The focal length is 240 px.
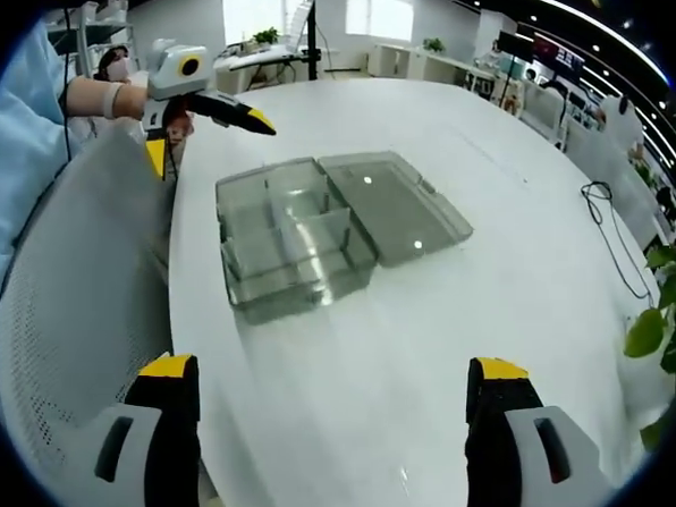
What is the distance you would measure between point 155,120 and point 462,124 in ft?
2.113

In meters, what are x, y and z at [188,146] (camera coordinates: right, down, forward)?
(-0.307, -0.221, 0.391)

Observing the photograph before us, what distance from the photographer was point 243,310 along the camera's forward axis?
5.98 inches

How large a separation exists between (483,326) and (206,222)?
32.4 centimetres

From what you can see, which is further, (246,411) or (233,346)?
(233,346)

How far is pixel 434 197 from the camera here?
9.97 inches

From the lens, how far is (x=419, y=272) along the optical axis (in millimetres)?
227

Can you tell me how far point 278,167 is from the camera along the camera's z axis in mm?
253

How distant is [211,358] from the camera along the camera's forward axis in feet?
0.549

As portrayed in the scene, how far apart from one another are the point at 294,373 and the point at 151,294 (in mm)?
200

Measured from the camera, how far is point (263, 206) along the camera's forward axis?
27.3 cm

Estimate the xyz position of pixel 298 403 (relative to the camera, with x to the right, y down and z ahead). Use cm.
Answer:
(-2.9, 11.2, 15.3)

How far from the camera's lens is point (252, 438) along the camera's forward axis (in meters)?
0.132

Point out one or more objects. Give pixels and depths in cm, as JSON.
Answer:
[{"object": "box", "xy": [293, 243], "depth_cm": 20.7}]

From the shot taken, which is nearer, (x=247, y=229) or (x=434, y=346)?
(x=434, y=346)

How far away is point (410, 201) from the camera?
0.251 m

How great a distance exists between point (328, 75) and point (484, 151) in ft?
14.221

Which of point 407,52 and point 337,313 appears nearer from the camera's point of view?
point 337,313
